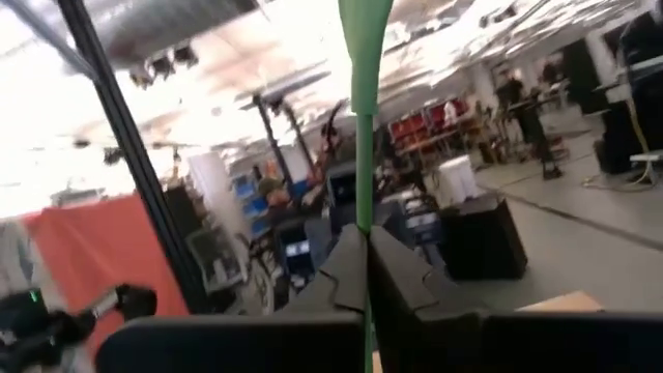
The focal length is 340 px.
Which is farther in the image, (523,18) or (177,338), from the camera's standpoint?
(523,18)

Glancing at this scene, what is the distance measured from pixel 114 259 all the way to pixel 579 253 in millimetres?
3693

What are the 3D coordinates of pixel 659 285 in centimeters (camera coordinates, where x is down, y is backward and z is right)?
(56.0, -184.0, 182.1)

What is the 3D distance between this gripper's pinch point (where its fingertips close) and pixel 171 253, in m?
0.679

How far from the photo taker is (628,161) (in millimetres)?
3400

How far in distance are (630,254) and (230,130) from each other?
4.584 metres

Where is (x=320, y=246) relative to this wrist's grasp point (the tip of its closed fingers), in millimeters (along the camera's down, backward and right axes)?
(54, -284, -21)

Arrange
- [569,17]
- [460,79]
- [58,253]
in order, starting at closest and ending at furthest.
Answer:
1. [58,253]
2. [569,17]
3. [460,79]

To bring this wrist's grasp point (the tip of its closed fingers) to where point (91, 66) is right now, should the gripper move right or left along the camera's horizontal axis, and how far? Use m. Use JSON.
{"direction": "left", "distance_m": 0.484}

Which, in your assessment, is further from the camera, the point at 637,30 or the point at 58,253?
the point at 637,30

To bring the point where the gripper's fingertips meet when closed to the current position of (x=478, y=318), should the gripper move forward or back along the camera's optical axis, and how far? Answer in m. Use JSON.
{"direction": "back", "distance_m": 0.069}

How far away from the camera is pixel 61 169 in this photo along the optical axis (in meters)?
3.546

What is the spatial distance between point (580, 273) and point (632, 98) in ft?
6.752

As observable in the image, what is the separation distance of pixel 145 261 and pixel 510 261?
3.117m

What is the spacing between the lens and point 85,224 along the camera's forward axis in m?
2.771

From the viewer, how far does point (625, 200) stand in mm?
2932

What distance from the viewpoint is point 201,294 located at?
27.07 inches

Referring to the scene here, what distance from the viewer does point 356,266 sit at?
0.073m

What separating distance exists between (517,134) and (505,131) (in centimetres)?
17.1

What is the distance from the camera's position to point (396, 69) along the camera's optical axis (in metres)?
5.084

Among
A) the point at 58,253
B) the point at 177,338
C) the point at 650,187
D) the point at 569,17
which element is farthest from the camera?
the point at 569,17

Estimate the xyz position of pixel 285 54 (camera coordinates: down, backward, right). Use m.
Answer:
(-1.774, -4.582, -0.600)

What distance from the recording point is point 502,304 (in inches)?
87.08

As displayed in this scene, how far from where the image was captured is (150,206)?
2.235 feet

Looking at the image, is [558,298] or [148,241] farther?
[148,241]

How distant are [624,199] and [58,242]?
4.677 metres

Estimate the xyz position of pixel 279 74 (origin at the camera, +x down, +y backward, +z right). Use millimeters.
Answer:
(-1564, -4767, -712)
